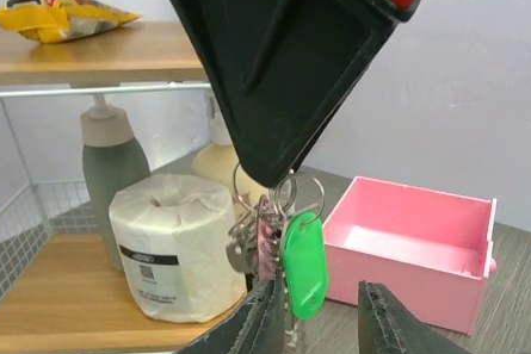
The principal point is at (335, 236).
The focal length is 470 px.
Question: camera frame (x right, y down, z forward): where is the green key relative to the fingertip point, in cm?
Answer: (-0.7, -1.3, 0.8)

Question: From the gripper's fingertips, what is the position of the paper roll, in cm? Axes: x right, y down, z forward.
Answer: (-13.2, -3.1, 23.7)

